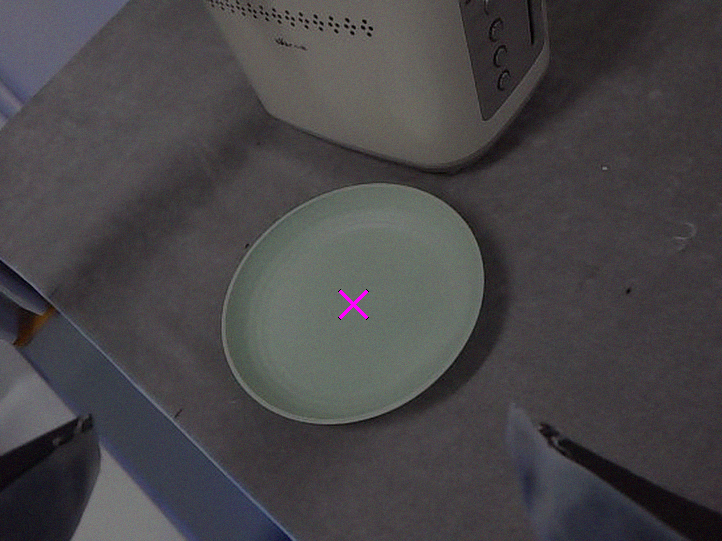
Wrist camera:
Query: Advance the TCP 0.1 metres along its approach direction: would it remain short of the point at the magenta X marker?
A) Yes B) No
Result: A
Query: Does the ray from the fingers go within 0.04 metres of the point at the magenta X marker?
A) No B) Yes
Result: A
